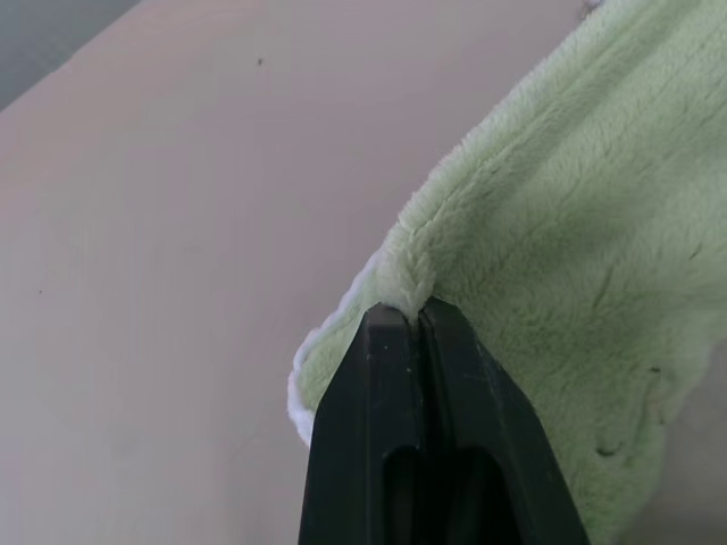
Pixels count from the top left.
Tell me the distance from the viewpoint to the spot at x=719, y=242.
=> 103 millimetres
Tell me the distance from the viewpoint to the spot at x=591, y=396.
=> 94 millimetres
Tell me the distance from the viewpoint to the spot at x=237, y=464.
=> 143 millimetres
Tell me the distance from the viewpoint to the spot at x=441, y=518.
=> 63 millimetres
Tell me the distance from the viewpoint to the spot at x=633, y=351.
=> 97 millimetres
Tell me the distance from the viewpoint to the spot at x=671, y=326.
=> 98 millimetres
